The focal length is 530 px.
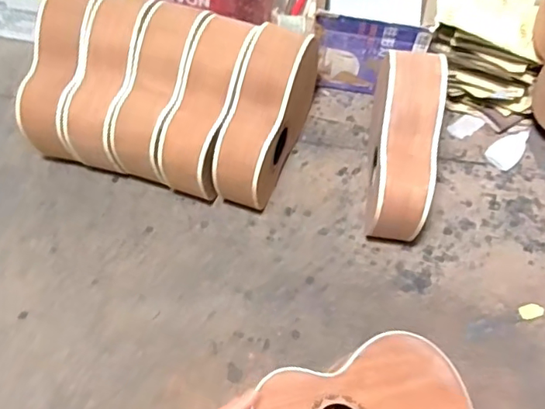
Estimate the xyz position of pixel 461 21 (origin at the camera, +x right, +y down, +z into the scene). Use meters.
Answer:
(0.262, -0.253, 0.724)

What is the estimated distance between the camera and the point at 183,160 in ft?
2.165

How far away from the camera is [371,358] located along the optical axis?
0.538 m

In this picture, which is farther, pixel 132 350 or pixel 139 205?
pixel 139 205

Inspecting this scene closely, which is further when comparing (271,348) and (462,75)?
(462,75)

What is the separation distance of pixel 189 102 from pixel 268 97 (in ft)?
0.328

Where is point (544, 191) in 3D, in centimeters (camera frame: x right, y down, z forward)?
(39.0, -1.9, 75.0)

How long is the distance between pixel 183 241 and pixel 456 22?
48.2cm

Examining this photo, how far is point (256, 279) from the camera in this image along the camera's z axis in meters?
0.688

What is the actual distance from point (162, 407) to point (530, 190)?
1.895ft

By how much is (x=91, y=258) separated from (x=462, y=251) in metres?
0.498

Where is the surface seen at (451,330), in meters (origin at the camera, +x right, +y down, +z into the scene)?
(0.221, 0.155, 0.645)

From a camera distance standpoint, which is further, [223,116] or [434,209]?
[434,209]

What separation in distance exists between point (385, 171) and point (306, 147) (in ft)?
0.671

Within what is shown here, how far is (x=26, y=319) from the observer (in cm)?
65.7

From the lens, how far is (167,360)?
2.084 feet

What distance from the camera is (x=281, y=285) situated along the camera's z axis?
26.93 inches

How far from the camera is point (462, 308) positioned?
2.168ft

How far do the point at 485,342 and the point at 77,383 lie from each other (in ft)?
1.613

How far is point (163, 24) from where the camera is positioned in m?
0.705

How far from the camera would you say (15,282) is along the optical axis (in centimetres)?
68.0
